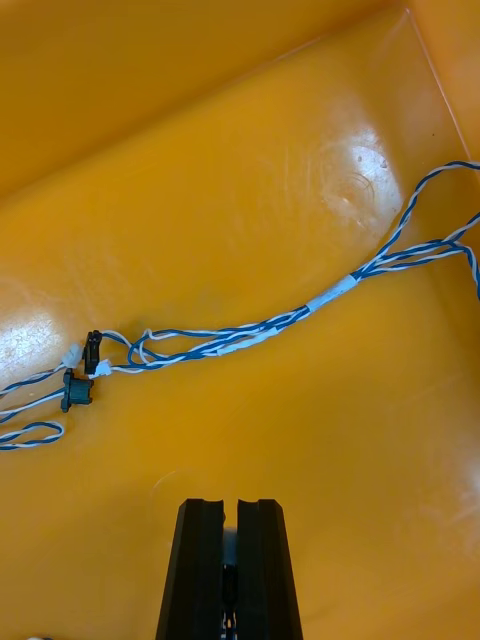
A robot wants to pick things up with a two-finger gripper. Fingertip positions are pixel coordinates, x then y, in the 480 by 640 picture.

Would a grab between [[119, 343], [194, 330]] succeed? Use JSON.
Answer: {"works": false, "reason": "finger_hits_object"}

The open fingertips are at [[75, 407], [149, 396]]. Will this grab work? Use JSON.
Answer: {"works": false, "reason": "misses"}

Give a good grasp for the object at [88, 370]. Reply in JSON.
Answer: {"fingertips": [[60, 346], [140, 347]]}

